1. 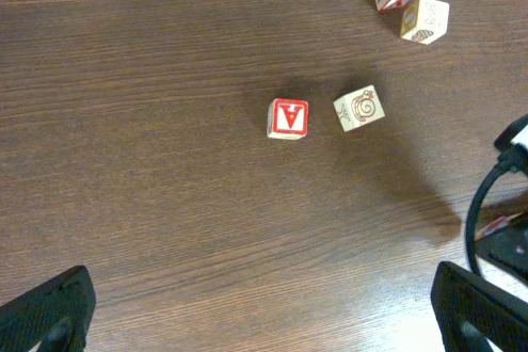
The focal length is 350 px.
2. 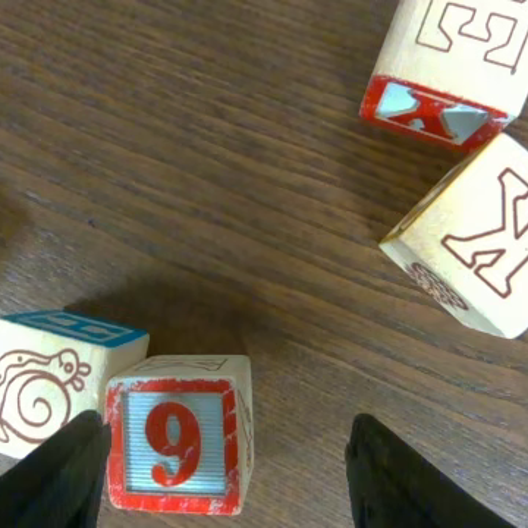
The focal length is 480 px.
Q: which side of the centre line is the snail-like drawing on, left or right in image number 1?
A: right
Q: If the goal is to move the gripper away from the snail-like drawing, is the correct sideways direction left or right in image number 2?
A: right
